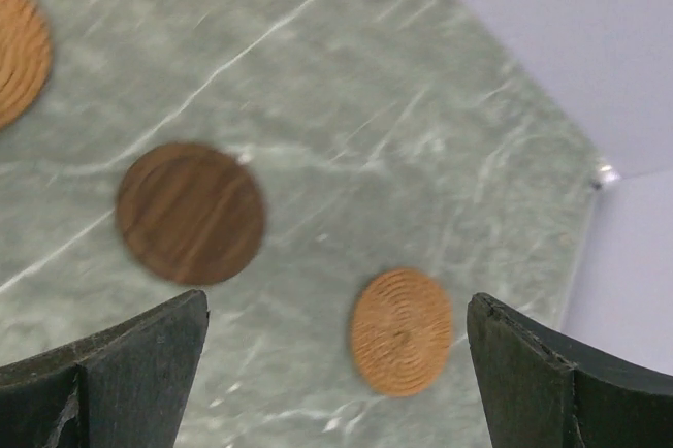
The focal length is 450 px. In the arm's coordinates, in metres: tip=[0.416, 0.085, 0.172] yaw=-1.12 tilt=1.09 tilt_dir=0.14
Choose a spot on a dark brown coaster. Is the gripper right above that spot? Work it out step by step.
Dark brown coaster: pixel (189, 212)
Going straight down, the gripper lands at: (223, 304)
Gap right in the image ≈ -0.024 m
Gap up in the image ≈ 0.056 m
Image right, in the arm's axes = (cos(yaw), sin(yaw)) = (cos(-1.12), sin(-1.12)) = (0.436, -0.900)
Image up, in the arm's axes = (-sin(yaw), cos(yaw)) = (0.900, 0.436)
Move = gap right · image right + gap up · image up = -0.024 · (0.436, -0.900) + 0.056 · (0.900, 0.436) = (0.040, 0.046) m
Target = tip + move = (0.416, 0.085) + (0.040, 0.046) = (0.456, 0.131) m
Distance to move = √(0.040² + 0.046²) = 0.061 m
Lined up (within 0.02 m)? 0.061 ≥ 0.02, so no
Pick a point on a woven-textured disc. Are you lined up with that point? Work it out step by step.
Woven-textured disc: pixel (402, 317)
Going straight down, the gripper lands at: (223, 304)
Gap right in the image ≈ 0.137 m
Gap up in the image ≈ -0.010 m
Image right, in the arm's axes = (cos(yaw), sin(yaw)) = (cos(-1.12), sin(-1.12)) = (0.436, -0.900)
Image up, in the arm's axes = (-sin(yaw), cos(yaw)) = (0.900, 0.436)
Move = gap right · image right + gap up · image up = 0.137 · (0.436, -0.900) + (-0.010) · (0.900, 0.436) = (0.051, -0.128) m
Target = tip + move = (0.416, 0.085) + (0.051, -0.128) = (0.467, -0.043) m
Distance to move = √(0.051² + (-0.128)²) = 0.138 m
Lined up (within 0.02 m)? 0.138 ≥ 0.02, so no
